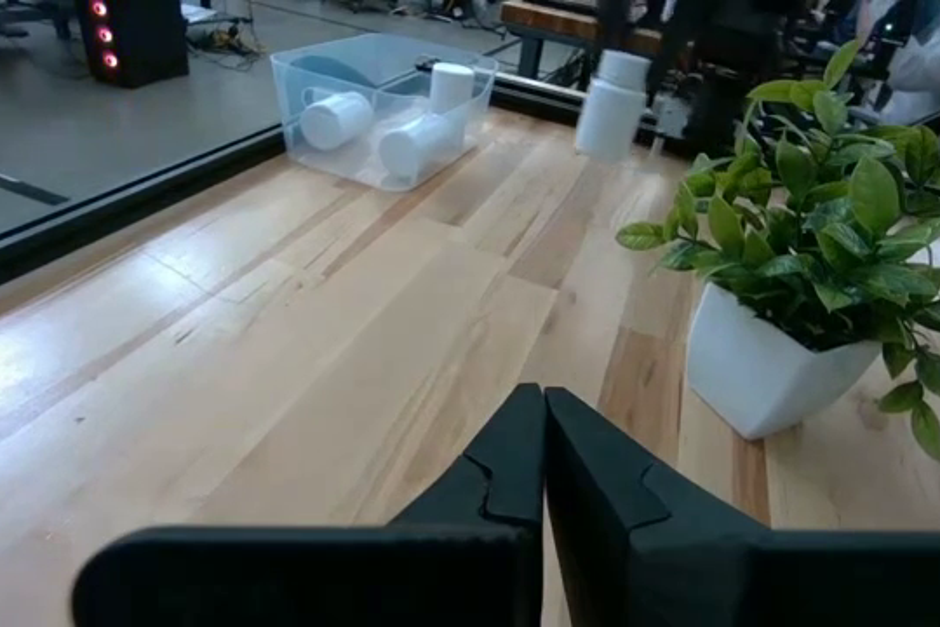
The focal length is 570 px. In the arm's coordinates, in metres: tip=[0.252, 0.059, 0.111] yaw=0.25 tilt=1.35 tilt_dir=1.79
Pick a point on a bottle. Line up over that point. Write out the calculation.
Bottle: pixel (606, 122)
Spot straight below the gripper: below the picture
Gap right in the picture ≈ 0.073 m
Gap up in the picture ≈ 0.349 m
Picture right, in the arm's axes = (cos(yaw), sin(yaw)) = (cos(0.25), sin(0.25)) = (0.969, 0.247)
Picture up, in the arm's axes = (-sin(yaw), cos(yaw)) = (-0.247, 0.969)
Move = gap right · picture right + gap up · picture up = 0.073 · (0.969, 0.247) + 0.349 · (-0.247, 0.969) = (-0.015, 0.356) m
Target = tip + move = (0.252, 0.059) + (-0.015, 0.356) = (0.237, 0.415) m
Length of the move = √((-0.015)² + 0.356²) = 0.356 m
Lined up to begin with (within 0.02 m)? 0.356 ≥ 0.02, so no
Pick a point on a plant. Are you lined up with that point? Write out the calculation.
Plant: pixel (812, 255)
Spot straight below the gripper: below the picture
Gap right in the picture ≈ 0.123 m
Gap up in the picture ≈ 0.129 m
Picture right, in the arm's axes = (cos(yaw), sin(yaw)) = (cos(0.25), sin(0.25)) = (0.969, 0.247)
Picture up, in the arm's axes = (-sin(yaw), cos(yaw)) = (-0.247, 0.969)
Move = gap right · picture right + gap up · picture up = 0.123 · (0.969, 0.247) + 0.129 · (-0.247, 0.969) = (0.087, 0.155) m
Target = tip + move = (0.252, 0.059) + (0.087, 0.155) = (0.339, 0.214) m
Length of the move = √(0.087² + 0.155²) = 0.178 m
Lined up (within 0.02 m)? 0.178 ≥ 0.02, so no
